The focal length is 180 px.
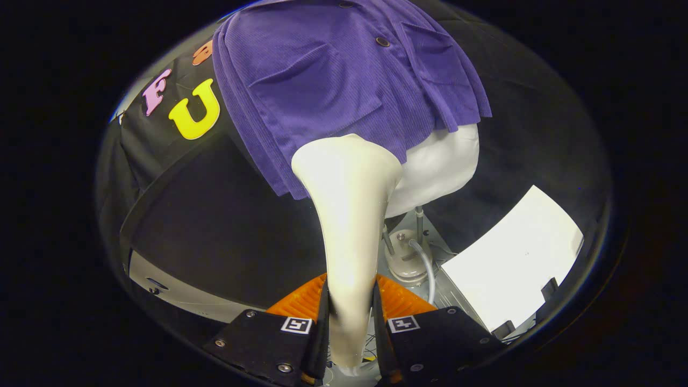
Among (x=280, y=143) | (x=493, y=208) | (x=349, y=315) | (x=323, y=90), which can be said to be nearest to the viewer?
(x=349, y=315)

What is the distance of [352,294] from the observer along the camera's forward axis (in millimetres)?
107

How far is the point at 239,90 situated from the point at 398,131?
0.237 metres

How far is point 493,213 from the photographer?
0.720 meters

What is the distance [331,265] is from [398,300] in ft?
0.184

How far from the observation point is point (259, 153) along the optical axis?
0.266 m

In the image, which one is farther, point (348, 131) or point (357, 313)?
point (348, 131)

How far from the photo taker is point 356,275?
11.3cm

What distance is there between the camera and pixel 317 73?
0.165 metres

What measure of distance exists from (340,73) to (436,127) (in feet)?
0.518

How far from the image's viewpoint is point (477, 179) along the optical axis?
0.745m

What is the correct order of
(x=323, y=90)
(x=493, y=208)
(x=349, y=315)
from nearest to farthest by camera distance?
1. (x=349, y=315)
2. (x=323, y=90)
3. (x=493, y=208)

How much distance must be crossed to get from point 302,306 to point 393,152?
22.3 centimetres

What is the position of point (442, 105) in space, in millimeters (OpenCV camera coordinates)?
(122, -143, 175)

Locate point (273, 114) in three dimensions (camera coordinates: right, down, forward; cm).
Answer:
(-10.0, -13.1, 19.2)

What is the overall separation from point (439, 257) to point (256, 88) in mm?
1197

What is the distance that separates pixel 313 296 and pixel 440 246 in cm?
112.2

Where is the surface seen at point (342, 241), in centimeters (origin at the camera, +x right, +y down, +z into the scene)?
(-0.5, 3.3, 12.0)

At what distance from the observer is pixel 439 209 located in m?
1.091

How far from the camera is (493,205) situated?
2.319ft

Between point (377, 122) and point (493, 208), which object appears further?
point (493, 208)

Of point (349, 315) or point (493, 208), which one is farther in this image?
point (493, 208)

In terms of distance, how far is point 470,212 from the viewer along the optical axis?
2.829 feet
